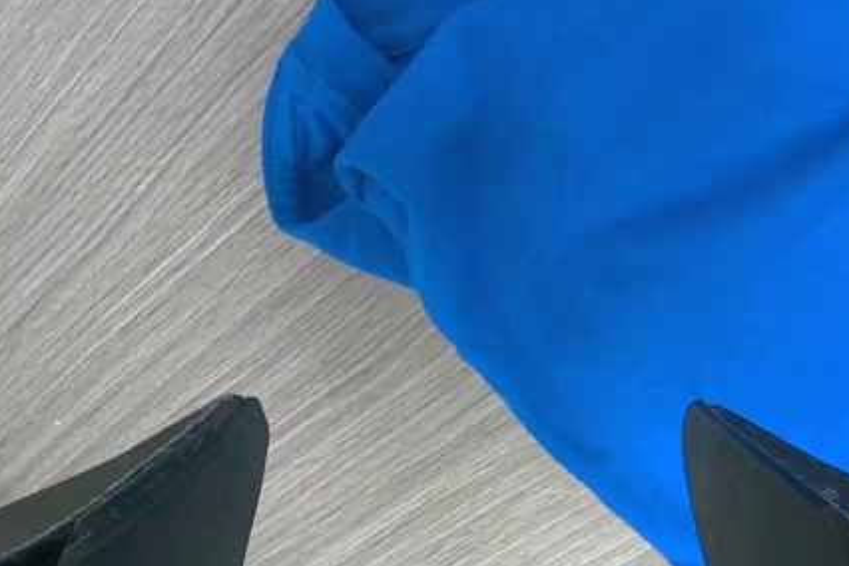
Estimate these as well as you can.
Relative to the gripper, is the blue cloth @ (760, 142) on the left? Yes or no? no
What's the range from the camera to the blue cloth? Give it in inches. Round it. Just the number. 7
